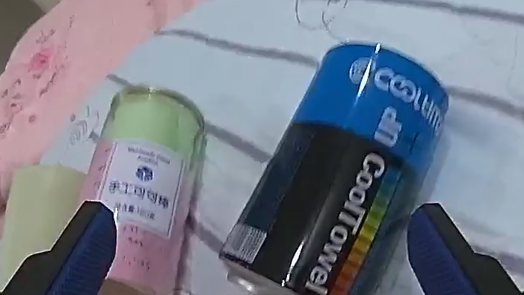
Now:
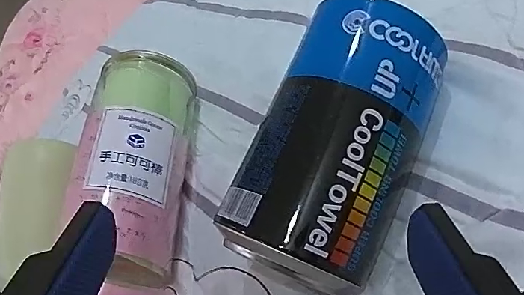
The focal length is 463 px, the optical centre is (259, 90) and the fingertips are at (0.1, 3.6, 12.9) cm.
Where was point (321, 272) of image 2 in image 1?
out of view
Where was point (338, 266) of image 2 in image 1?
out of view
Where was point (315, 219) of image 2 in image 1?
[317, 258]
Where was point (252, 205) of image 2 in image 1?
[256, 243]
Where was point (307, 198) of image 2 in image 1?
[309, 238]
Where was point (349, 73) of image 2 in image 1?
[354, 121]
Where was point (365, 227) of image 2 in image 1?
[363, 267]
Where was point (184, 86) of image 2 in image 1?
[192, 121]
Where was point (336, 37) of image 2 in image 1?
[342, 86]
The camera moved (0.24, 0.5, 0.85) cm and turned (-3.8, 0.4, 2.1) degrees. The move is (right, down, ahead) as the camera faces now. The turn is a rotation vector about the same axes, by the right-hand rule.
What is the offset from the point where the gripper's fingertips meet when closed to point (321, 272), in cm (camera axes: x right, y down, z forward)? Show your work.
In image 1: out of view, so can't triangulate
Depth ≈ 15.0 cm
Right of the camera ≈ 2.1 cm
Down from the camera ≈ 6.3 cm
Offset = (right, down, depth) − fingertips = (2.1, 6.3, 15.0) − (0.1, 3.6, 12.9) = (2.0, 2.7, 2.1) cm
If I closed now, would that point be between the fingertips? no
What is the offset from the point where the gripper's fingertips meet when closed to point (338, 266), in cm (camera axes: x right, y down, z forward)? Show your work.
In image 1: out of view, so can't triangulate
Depth ≈ 14.9 cm
Right of the camera ≈ 2.7 cm
Down from the camera ≈ 6.0 cm
Offset = (right, down, depth) − fingertips = (2.7, 6.0, 14.9) − (0.1, 3.6, 12.9) = (2.6, 2.4, 2.0) cm
If I closed now, would that point be between the fingertips? no
